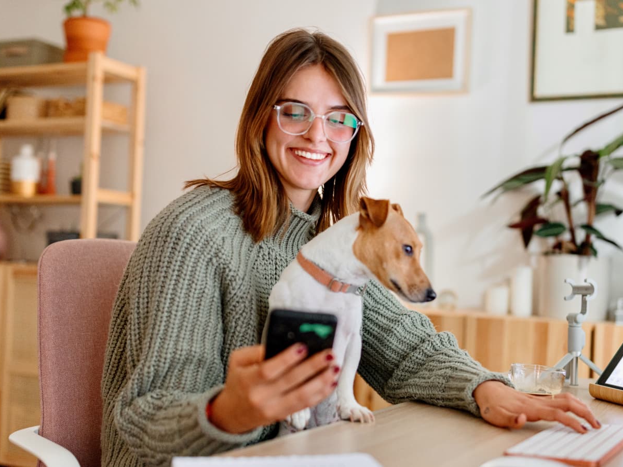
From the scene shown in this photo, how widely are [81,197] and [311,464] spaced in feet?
8.87

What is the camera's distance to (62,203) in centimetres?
345

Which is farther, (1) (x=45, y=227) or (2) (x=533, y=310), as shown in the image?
(1) (x=45, y=227)

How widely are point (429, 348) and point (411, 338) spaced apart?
0.15 ft

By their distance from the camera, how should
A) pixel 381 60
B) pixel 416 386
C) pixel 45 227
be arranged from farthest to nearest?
1. pixel 45 227
2. pixel 381 60
3. pixel 416 386

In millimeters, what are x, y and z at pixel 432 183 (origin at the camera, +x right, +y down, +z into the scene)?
(515, -211, 2753)

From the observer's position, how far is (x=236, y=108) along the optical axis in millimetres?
3185

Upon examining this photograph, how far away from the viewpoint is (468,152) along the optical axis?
2686mm

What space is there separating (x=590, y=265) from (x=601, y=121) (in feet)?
1.93

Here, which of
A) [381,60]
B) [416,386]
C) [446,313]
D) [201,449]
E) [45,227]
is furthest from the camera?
[45,227]

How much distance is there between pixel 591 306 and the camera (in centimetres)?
229

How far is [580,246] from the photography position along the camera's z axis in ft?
7.68

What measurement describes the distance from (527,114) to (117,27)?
220 centimetres

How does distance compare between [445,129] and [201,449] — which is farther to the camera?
[445,129]

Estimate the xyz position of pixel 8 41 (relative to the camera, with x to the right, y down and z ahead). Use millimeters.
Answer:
(-1529, -971, 3408)

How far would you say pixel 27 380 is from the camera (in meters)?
3.15

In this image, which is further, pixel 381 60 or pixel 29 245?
pixel 29 245

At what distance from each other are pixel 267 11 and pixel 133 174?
1.04 meters

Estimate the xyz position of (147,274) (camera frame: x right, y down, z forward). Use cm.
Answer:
(-27, 7, 110)

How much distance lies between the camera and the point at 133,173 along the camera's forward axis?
3328 millimetres

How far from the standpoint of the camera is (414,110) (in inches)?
110

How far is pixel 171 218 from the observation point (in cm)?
112

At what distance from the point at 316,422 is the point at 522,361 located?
1.40 metres
